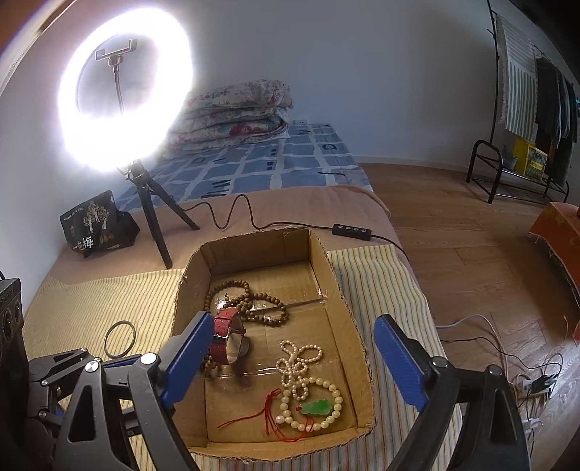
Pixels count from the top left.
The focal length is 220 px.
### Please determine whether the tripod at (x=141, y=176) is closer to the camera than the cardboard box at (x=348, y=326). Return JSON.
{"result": false}

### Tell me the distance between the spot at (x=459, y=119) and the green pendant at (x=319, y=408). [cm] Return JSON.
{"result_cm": 199.0}

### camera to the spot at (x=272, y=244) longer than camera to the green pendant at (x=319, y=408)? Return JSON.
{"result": true}

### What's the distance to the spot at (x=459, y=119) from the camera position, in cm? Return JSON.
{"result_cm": 113.4}

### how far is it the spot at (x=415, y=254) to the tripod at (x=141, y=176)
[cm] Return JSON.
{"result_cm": 90.2}

